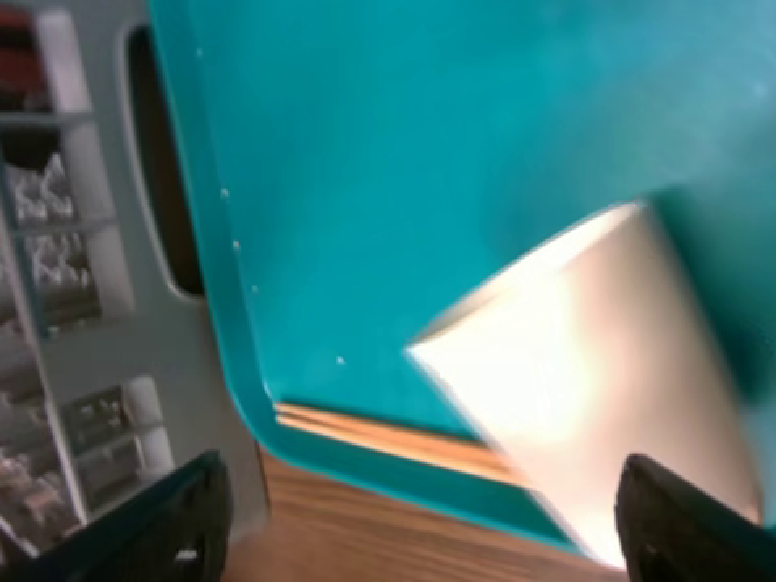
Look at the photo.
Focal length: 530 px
what's the in-plane offset to the white cup from the tool tip's line
[cm] Use a full sentence.
To aim the arm at the white cup, jog it 3.7 cm to the right and 0.2 cm up.

what sideways move puts the gripper in line with the grey dish rack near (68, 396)? [cm] Use a full sentence.
Lining my fingers up with the grey dish rack takes a sideways move of 17.8 cm to the left.

For the chopstick near (450, 453), what's the left/right correction for the gripper? [cm] Use a full sentence.
Centering the tool tip on the chopstick near (450, 453) calls for a sideways translation of 1.2 cm to the right.

The white cup: still ahead of the fingertips after they advance 7 cm in the direction they face? Reply YES or NO.
NO

